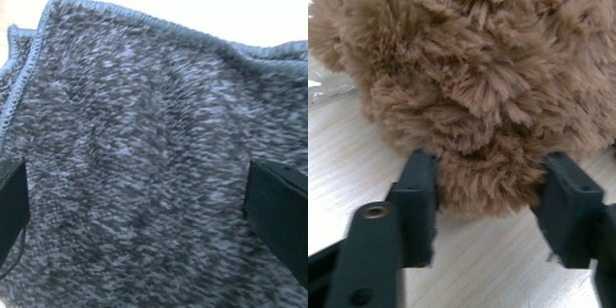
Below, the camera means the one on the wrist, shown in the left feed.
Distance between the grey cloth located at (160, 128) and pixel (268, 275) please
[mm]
64 millimetres
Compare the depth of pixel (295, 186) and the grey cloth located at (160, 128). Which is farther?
the grey cloth located at (160, 128)
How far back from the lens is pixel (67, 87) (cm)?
13.1 centimetres
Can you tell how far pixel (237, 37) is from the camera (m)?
0.161 metres
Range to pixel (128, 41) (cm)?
13.8 centimetres
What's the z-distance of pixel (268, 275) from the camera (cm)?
9.8 centimetres
